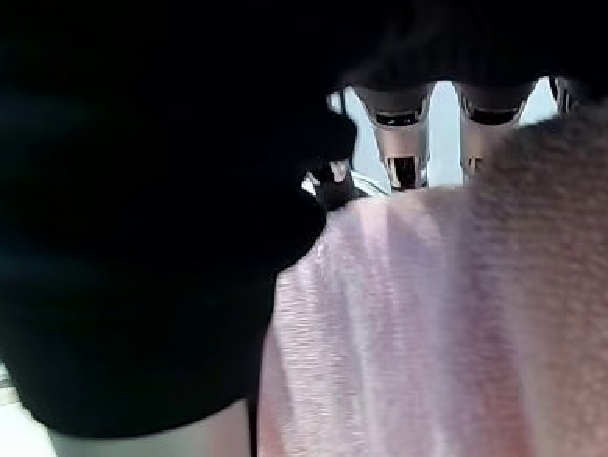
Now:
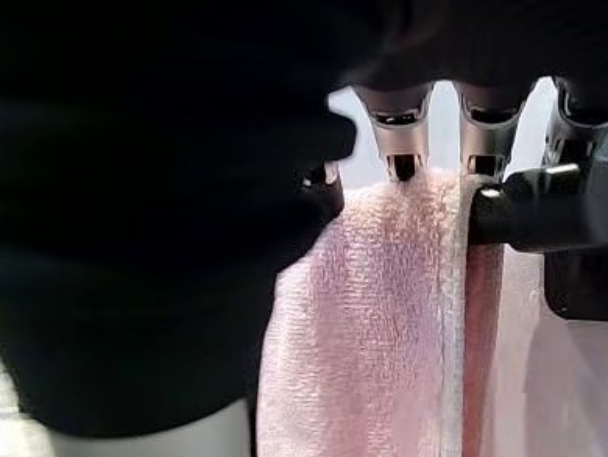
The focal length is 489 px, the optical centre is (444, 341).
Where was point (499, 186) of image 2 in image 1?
moved
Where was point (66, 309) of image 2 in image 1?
on the gripper
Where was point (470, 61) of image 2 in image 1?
on the gripper
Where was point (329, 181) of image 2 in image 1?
on the gripper
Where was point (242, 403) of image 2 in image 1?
on the gripper
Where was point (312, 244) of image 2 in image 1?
on the gripper
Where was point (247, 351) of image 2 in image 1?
on the gripper
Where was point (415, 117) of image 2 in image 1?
on the gripper
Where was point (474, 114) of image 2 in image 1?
on the gripper
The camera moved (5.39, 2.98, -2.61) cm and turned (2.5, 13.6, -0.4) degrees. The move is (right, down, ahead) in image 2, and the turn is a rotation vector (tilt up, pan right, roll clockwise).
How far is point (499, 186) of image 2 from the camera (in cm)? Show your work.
Match in image 1: it moved, so can't triangulate
Estimated depth ≈ 16.8 cm
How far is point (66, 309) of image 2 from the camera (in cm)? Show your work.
Match in image 1: it moves with the camera, so can't triangulate
Estimated depth ≈ 4.9 cm
